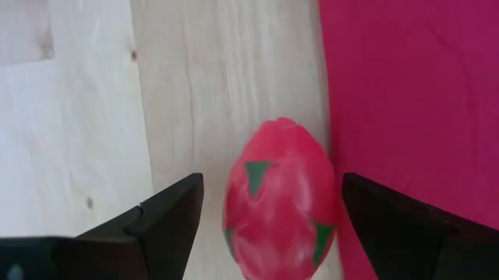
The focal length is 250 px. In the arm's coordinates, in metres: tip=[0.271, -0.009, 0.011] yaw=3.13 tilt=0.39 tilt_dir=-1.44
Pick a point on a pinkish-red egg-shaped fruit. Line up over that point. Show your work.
Pinkish-red egg-shaped fruit: pixel (280, 197)
Spot straight below the gripper: (274, 186)
Offset right in the image ≈ 0.001 m
Offset up in the image ≈ -0.002 m
Image right, in the arm's axes = (cos(yaw), sin(yaw)) = (cos(3.13), sin(3.13)) = (-1.000, 0.012)
Image up, in the arm's axes = (-sin(yaw), cos(yaw)) = (-0.012, -1.000)
Move = offset right · image right + offset up · image up = 0.001 · (-1.000, 0.012) + (-0.002) · (-0.012, -1.000) = (-0.001, 0.002) m
Target = tip + move = (0.271, -0.009) + (-0.001, 0.002) = (0.270, -0.007) m
Length of the move = √((-0.001)² + 0.002²) = 0.002 m
Lined up to begin with (within 0.02 m)? 0.002 < 0.02, so yes
